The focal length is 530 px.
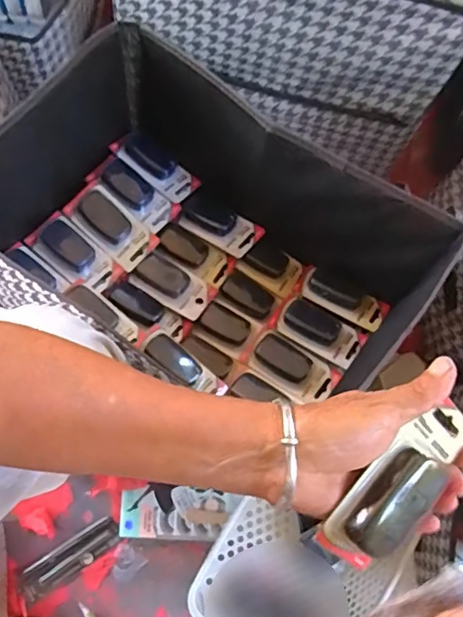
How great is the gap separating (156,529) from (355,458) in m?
0.519

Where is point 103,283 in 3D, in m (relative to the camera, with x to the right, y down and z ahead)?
(-0.151, -0.023, 0.620)

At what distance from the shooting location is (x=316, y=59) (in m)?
0.687

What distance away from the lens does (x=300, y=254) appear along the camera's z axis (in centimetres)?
68.1

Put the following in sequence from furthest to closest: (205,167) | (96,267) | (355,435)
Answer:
(205,167) → (96,267) → (355,435)

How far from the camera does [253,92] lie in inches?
30.19

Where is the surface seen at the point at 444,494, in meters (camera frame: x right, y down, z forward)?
(0.123, 0.110, 0.304)

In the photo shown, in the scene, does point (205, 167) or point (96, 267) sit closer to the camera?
point (96, 267)

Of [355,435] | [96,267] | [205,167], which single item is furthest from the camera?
[205,167]

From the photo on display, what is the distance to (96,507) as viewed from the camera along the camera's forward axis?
27.84 inches

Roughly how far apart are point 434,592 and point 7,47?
0.816 metres

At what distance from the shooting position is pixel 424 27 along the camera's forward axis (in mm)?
627

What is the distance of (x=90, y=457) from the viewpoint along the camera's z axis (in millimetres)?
278

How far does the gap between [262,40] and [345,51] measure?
9.6 cm

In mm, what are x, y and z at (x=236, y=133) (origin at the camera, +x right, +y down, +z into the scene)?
(2, -197, 670)

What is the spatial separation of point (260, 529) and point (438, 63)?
0.588 meters

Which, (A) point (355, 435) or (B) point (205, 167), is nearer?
(A) point (355, 435)

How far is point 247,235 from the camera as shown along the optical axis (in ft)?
2.223

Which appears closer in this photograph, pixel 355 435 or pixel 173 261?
pixel 355 435

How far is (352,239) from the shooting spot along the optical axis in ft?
2.001

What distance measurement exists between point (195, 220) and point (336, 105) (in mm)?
239

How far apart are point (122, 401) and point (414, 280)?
1.383 ft

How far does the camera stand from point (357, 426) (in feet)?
0.900
